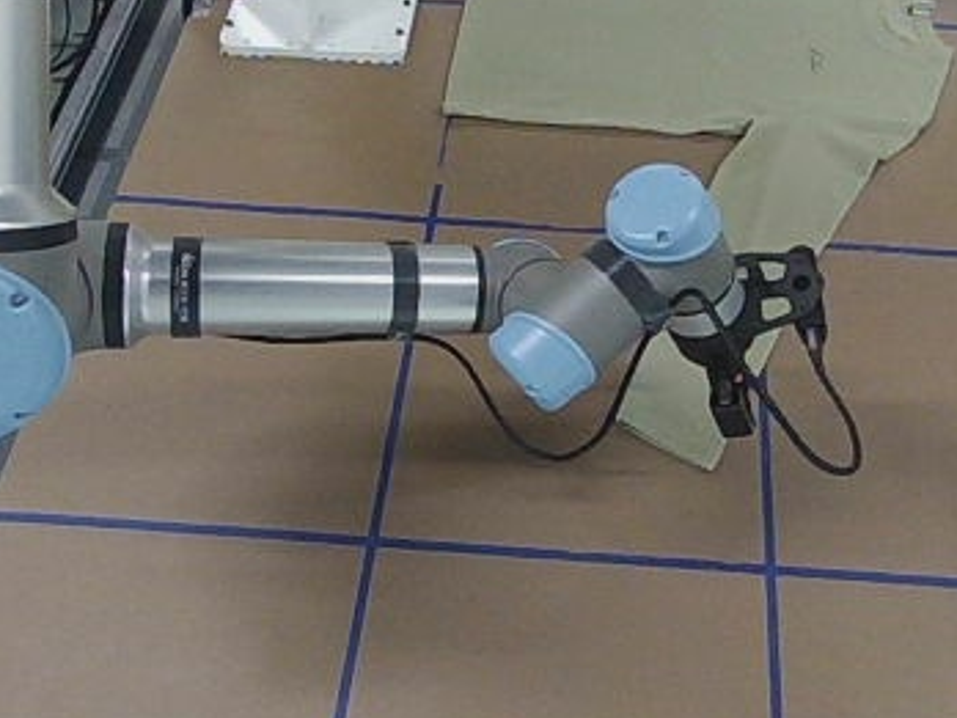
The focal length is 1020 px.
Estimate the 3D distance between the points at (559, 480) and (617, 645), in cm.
17.5
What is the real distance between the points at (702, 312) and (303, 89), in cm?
81.3
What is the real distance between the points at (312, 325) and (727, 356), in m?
0.336
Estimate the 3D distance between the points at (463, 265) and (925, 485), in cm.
56.5
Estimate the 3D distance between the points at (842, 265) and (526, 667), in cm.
59.0
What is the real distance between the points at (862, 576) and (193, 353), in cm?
75.7
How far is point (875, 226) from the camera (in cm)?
125.3
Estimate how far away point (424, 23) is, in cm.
145.9
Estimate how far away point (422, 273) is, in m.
0.808
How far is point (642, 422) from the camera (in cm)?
109.0
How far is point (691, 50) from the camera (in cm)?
142.4
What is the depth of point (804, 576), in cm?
100.3
